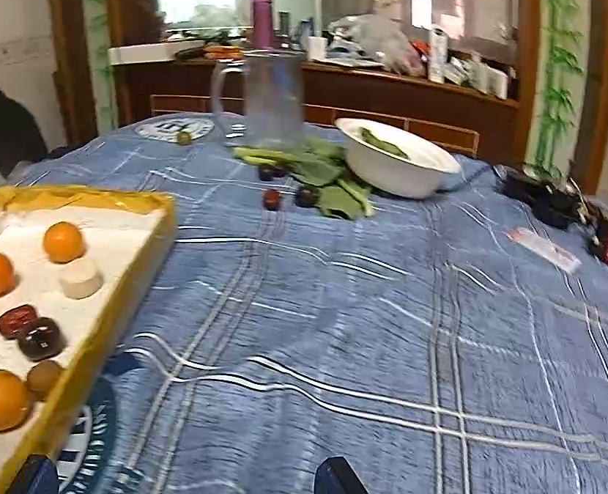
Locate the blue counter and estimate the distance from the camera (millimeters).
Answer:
[412, 366], 264 millimeters

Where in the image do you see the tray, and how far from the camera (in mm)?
(133, 278), 263 mm

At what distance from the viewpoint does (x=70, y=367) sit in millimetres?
184

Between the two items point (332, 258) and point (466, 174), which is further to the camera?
point (466, 174)

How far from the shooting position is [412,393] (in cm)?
24.3

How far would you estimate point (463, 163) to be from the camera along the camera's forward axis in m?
0.678

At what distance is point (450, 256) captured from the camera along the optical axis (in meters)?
0.392

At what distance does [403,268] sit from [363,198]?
13.3 centimetres

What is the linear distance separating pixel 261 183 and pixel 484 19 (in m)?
1.189

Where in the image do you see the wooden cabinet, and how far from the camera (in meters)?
[338,87], 1.176 meters

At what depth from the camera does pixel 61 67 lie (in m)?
1.378

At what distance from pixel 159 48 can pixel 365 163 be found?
986 mm

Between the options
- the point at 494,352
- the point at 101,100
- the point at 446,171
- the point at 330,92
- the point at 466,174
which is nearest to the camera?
the point at 494,352

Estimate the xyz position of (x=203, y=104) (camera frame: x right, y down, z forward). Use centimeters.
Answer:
(-28.0, -44.0, 129.9)

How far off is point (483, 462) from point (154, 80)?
1.391m

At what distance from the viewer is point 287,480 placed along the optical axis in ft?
0.587

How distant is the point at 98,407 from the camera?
192 millimetres

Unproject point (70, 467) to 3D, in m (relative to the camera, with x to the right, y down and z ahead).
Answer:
(-0.104, 0.099, 0.166)

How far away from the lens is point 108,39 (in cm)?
142.3

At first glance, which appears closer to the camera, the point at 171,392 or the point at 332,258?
the point at 171,392
